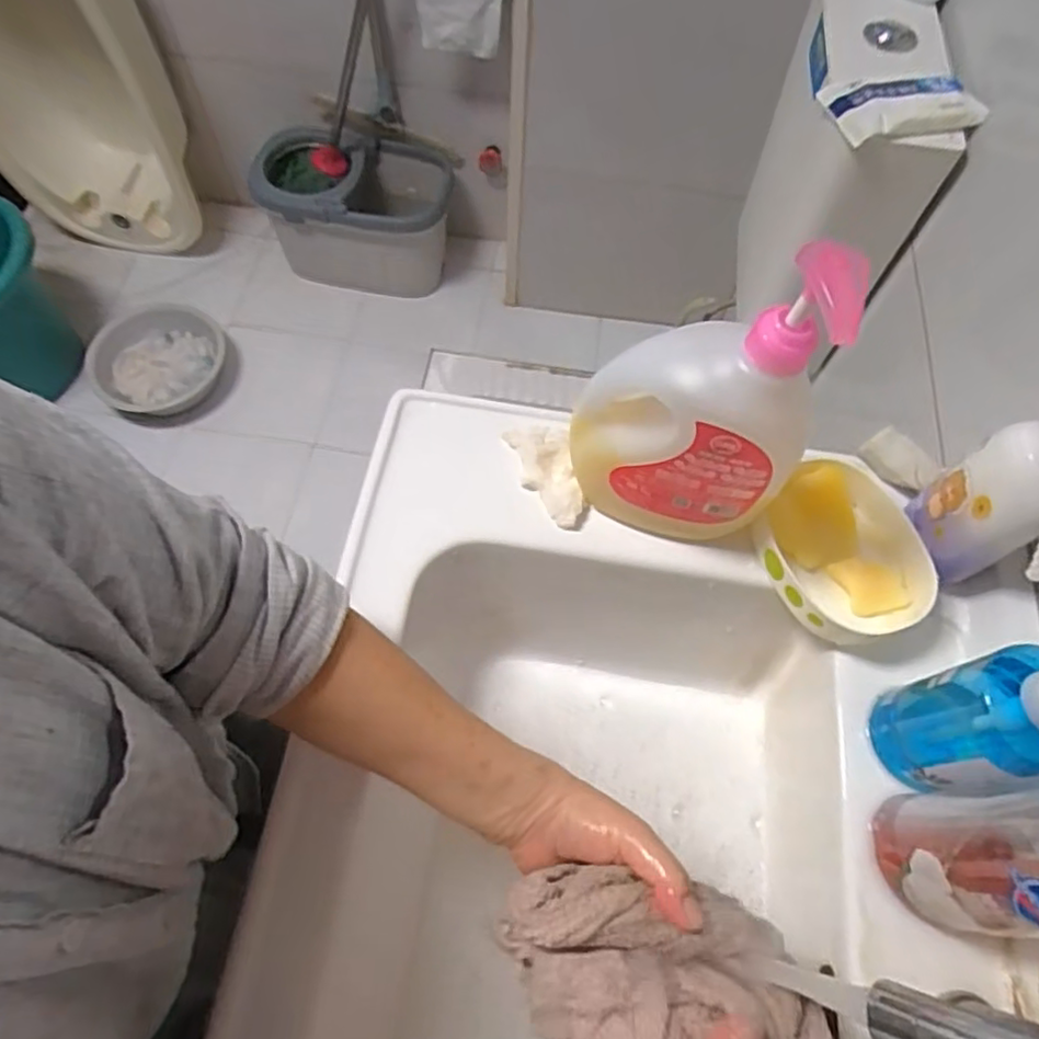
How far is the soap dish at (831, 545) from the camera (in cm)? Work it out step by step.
Edge pixels: (799, 463), (910, 628)
Real size: about 15.0 cm
Size in pixels = sqrt((910 - 799)^2 + (628 - 463)^2) = 199 px
Focal length: about 680 px
Distance from the camera = focal length * real size / size in pixels = 680 * 15.0 / 199 = 51.3 cm
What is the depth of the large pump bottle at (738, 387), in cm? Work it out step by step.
Edge pixels: (571, 465), (869, 289)
Real size: about 22.5 cm
Size in pixels = sqrt((869 - 571)^2 + (465 - 289)^2) = 346 px
Distance from the camera = focal length * real size / size in pixels = 680 * 22.5 / 346 = 44.2 cm
